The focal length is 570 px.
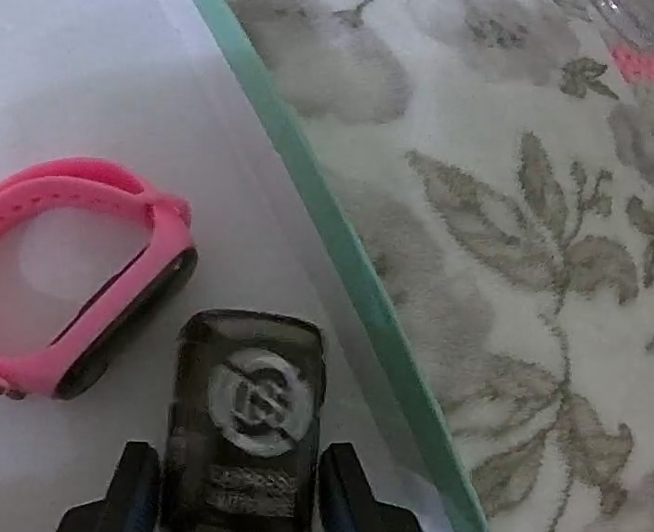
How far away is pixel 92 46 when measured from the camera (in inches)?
5.76

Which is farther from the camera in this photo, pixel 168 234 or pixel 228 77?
pixel 228 77

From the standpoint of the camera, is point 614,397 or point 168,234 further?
point 614,397

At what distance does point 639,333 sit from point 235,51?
148 mm

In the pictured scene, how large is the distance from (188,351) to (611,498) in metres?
0.134

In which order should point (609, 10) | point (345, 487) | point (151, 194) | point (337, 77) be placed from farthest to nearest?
point (609, 10)
point (337, 77)
point (151, 194)
point (345, 487)

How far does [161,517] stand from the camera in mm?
99

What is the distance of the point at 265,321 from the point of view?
109 millimetres

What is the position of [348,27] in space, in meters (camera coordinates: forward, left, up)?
(0.172, -0.009, 0.076)

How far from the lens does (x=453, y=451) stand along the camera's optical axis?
0.108m

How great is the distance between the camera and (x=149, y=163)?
140 millimetres

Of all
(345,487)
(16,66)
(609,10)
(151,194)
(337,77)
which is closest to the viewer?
(345,487)

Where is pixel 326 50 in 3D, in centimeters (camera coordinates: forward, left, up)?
(16.7, -0.1, 6.6)

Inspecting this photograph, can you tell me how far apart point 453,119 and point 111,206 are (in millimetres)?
105

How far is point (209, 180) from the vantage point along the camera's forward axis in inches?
5.60

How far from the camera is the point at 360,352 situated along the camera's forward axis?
13.0 centimetres

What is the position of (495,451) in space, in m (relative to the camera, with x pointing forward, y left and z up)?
(0.143, -0.046, -0.048)

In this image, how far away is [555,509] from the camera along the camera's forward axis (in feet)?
0.469

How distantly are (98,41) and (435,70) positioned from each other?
0.104m

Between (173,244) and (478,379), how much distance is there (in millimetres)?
87

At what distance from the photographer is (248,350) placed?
0.340 ft

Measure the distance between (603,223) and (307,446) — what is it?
0.131 m

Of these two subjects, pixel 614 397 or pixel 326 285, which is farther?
pixel 614 397
